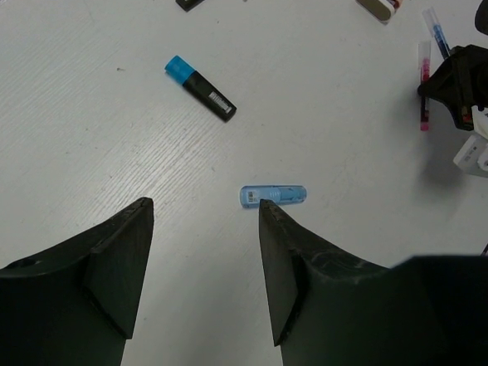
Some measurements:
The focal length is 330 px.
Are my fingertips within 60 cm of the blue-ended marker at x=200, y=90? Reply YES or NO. YES
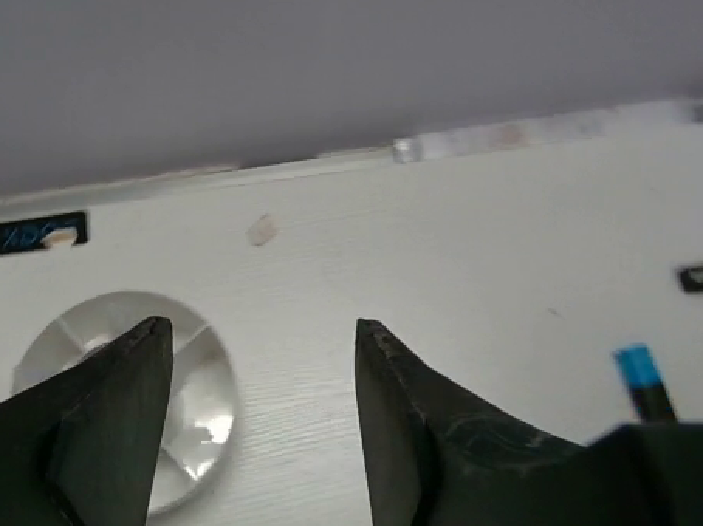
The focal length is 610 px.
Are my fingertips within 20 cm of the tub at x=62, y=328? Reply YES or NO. NO
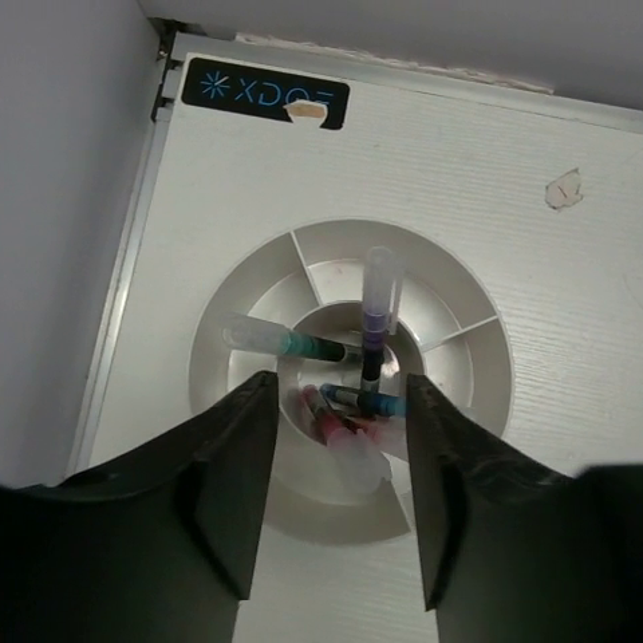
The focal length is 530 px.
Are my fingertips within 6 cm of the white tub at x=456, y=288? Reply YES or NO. NO
